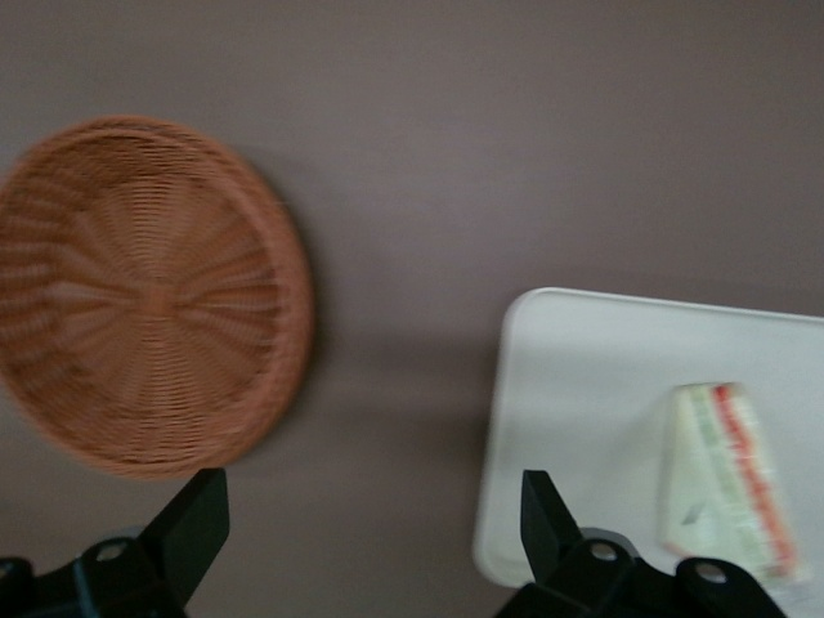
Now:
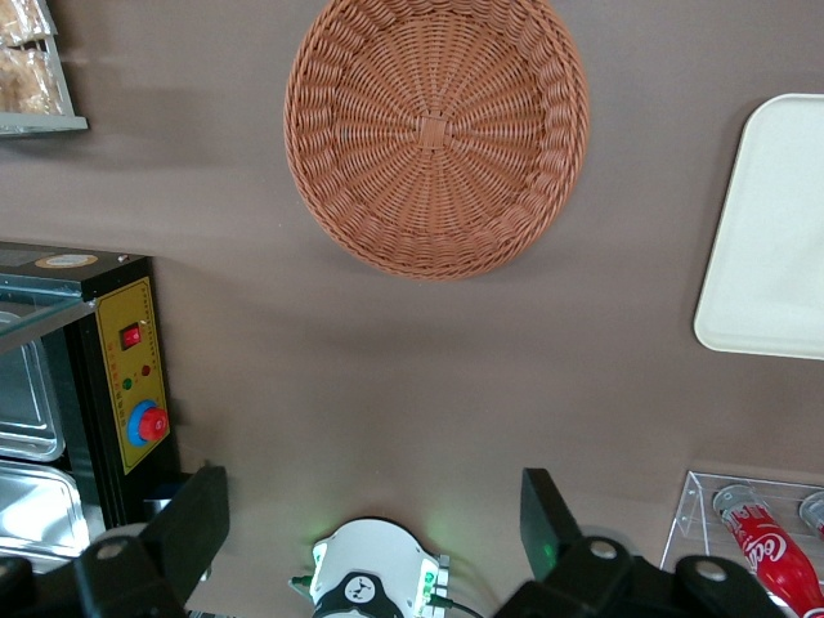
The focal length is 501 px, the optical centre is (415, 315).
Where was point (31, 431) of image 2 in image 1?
out of view
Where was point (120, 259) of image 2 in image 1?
out of view
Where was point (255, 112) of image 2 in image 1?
out of view
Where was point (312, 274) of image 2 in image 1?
[31, 454]
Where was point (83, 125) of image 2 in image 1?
out of view
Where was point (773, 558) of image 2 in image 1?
out of view
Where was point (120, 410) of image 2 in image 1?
out of view
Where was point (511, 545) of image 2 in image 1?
out of view
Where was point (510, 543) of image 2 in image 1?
out of view
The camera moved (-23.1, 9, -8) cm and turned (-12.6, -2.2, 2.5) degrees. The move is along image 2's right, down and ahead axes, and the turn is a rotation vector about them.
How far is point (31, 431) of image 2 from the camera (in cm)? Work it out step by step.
Match in image 1: out of view, so can't triangulate
Depth ≈ 61.3 cm
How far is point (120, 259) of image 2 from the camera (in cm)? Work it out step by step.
Match in image 1: out of view, so can't triangulate
Depth ≈ 59.1 cm
